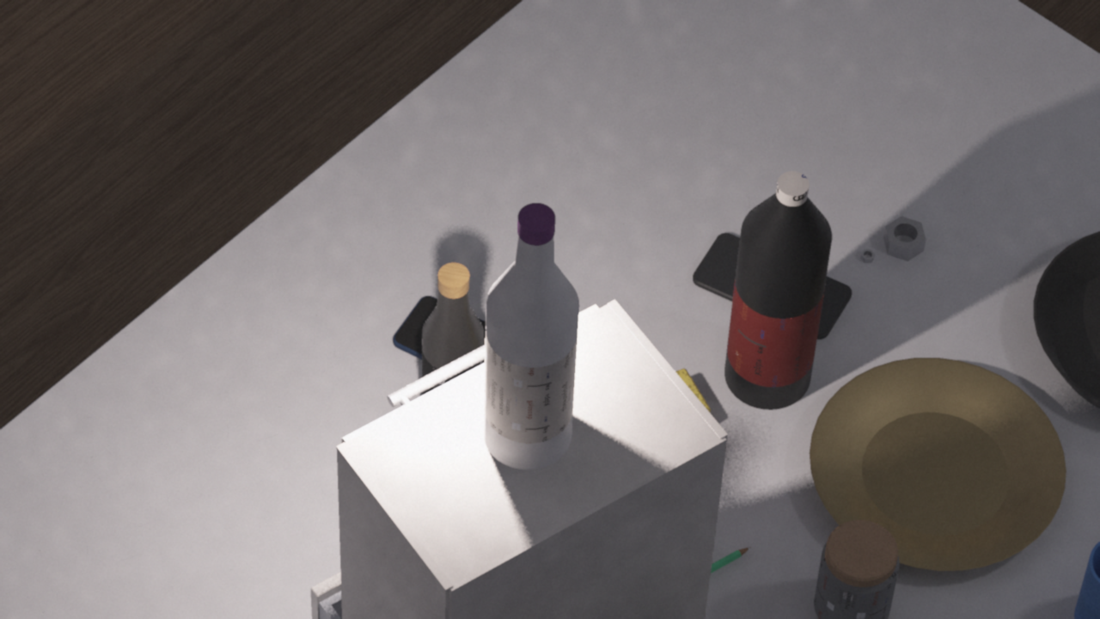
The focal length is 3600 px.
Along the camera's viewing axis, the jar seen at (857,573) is 3.38 m out.
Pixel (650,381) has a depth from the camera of 3.12 m.
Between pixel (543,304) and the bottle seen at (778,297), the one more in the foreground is pixel (543,304).
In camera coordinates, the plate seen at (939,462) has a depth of 3.58 m.
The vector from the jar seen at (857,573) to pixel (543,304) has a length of 0.62 m.
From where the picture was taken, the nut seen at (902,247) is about 3.72 m away.
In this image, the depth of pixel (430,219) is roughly 3.75 m.
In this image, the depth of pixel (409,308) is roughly 3.68 m.
